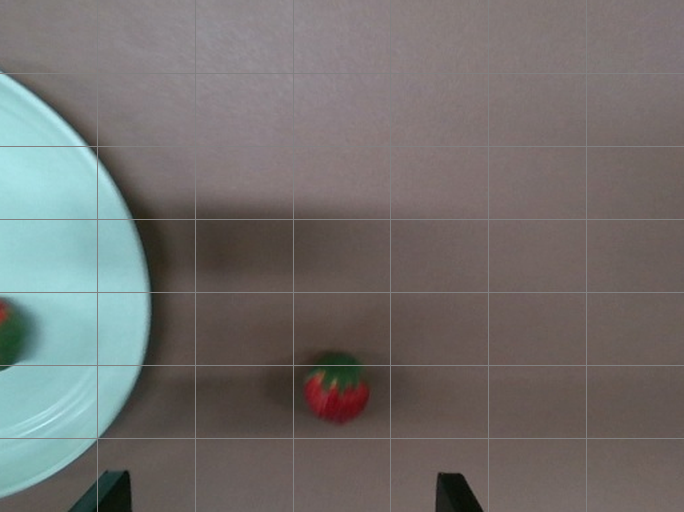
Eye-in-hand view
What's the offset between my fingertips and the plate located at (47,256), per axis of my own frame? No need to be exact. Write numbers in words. Eleven centimetres to the left, seven centimetres up, seven centimetres forward.
